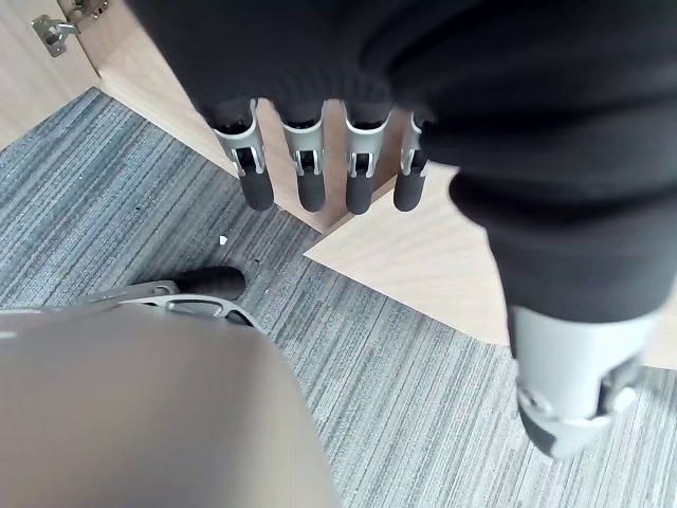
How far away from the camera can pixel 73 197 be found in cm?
50.6

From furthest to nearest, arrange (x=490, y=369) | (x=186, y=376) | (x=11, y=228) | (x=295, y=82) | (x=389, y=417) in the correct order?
(x=490, y=369), (x=389, y=417), (x=11, y=228), (x=186, y=376), (x=295, y=82)

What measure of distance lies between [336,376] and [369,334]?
0.10 m

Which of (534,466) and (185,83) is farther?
(534,466)

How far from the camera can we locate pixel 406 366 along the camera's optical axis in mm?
667

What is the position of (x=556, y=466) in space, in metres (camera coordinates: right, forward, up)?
(0.501, 0.765, -0.486)

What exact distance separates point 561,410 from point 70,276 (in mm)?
638

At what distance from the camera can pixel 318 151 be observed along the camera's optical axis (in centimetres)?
14.7

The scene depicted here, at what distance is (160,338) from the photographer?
0.20 metres

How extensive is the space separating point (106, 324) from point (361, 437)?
1.771 feet

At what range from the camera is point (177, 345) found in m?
0.19

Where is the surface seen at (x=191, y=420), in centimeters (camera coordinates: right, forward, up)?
(-6.5, 13.5, -6.6)

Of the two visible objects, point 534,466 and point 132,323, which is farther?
point 534,466

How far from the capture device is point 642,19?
0.103 feet

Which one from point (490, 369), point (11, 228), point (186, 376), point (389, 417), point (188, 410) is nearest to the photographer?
point (188, 410)

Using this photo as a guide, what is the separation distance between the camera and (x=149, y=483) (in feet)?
0.34

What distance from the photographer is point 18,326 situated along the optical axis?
179 mm

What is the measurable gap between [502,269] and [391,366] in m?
0.64

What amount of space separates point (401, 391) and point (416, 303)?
20.8cm

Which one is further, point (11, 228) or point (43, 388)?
point (11, 228)

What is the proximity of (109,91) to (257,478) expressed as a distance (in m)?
0.64

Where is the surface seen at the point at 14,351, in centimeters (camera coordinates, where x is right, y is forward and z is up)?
(-15.7, 14.9, -4.2)

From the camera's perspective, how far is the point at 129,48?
49.0 cm
